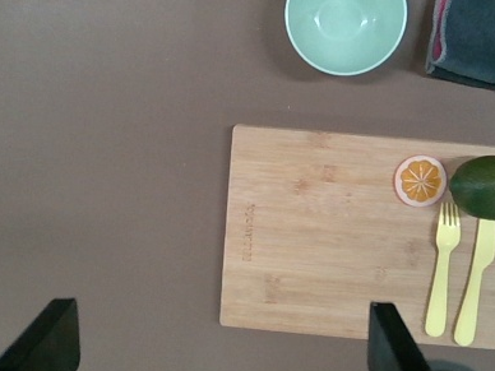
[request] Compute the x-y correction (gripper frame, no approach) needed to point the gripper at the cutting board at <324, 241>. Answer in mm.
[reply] Right: 87mm, down: 108mm
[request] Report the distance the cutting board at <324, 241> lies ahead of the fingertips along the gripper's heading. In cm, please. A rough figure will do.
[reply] 39cm
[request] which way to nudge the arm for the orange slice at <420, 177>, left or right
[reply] Right
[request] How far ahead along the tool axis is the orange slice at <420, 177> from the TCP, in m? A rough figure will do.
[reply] 0.38m
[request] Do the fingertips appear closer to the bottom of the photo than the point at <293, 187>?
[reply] Yes
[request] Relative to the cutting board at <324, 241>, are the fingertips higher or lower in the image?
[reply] Lower
